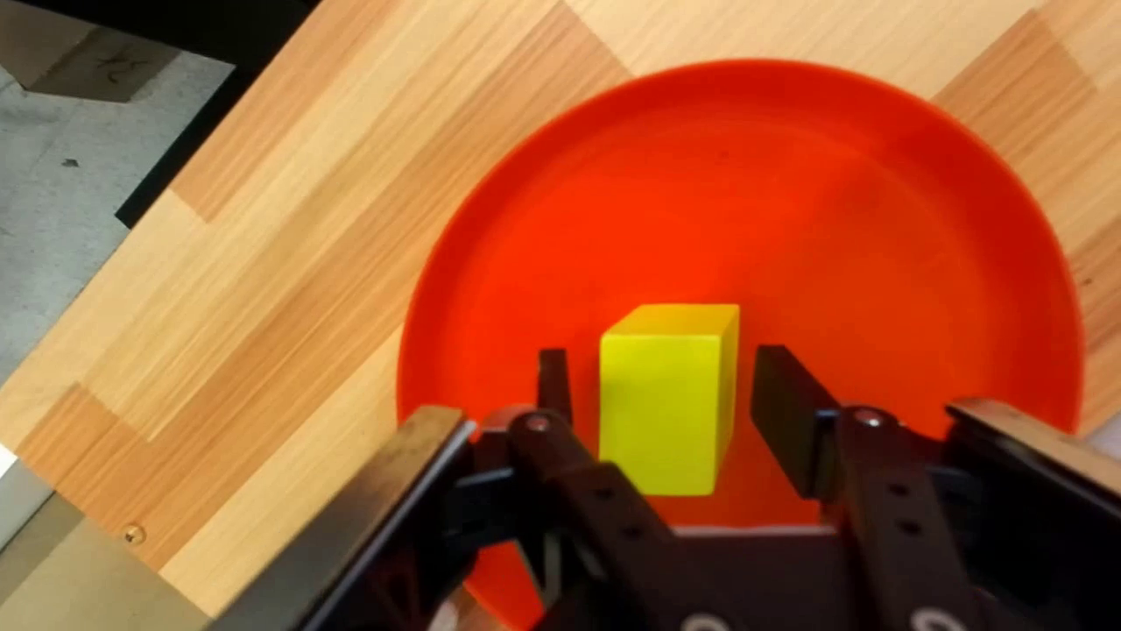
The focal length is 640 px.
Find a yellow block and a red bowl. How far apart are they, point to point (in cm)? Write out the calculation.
Yellow block: pixel (660, 412), depth ≈ 15.3 cm
Red bowl: pixel (772, 192), depth ≈ 18.0 cm
Gap in the image plane ≈ 6.8 cm
Depth gap = 18.0 − 15.3 = 2.7 cm
Distance = √(gap in the image plane² + depth gap²) = √(6.8² + 2.7²) = 7.3 cm
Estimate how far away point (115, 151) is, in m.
0.755
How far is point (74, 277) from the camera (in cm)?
79.0
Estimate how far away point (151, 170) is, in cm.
71.7
